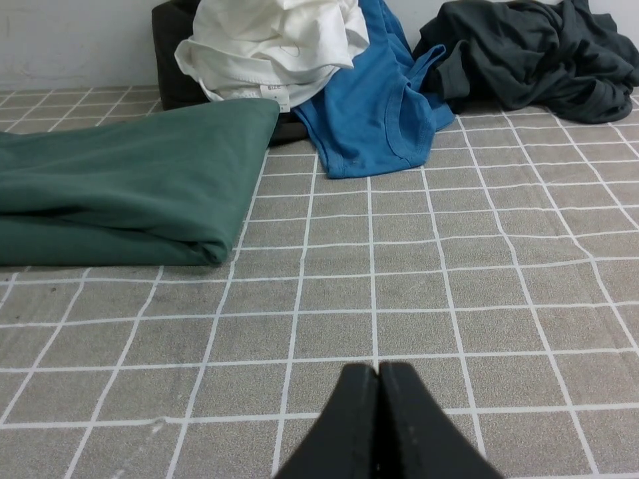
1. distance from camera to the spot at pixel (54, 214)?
Depth: 43.5cm.
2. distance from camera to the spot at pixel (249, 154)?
Depth: 50.7cm.
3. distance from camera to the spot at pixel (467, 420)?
Depth: 29.9cm.
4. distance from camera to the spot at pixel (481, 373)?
Depth: 32.6cm.
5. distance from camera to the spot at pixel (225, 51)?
Depth: 58.2cm.
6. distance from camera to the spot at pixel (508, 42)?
Depth: 62.0cm.
